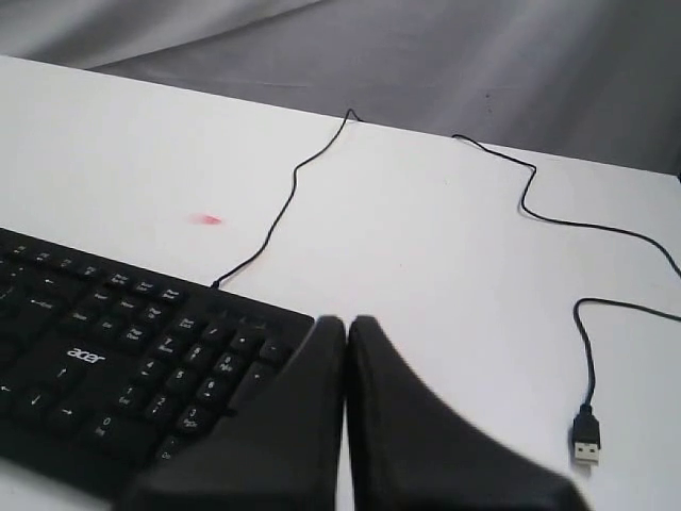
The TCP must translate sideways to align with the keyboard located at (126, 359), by 12 cm to the left.
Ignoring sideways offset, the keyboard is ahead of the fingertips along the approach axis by 16 cm.
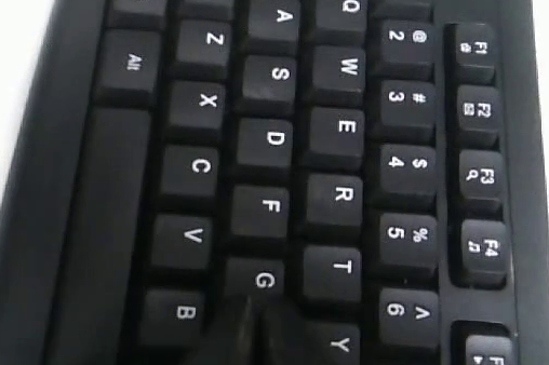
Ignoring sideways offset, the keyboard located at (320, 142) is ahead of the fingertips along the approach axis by 4 cm.
